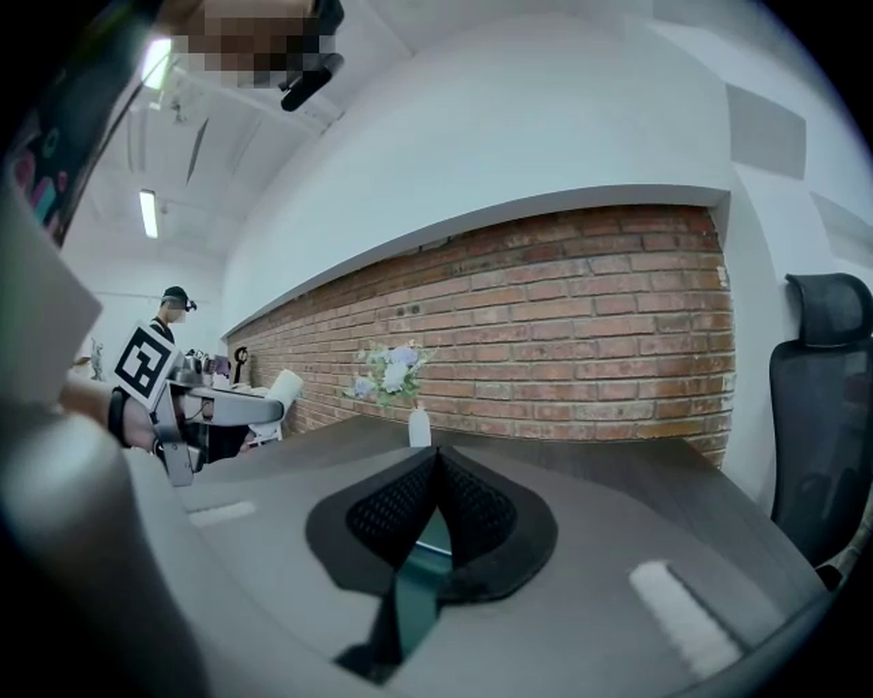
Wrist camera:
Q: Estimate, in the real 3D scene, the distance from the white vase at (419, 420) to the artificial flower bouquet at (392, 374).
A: 7 in
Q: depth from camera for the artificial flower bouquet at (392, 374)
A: 19 in
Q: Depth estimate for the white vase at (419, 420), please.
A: 21 in
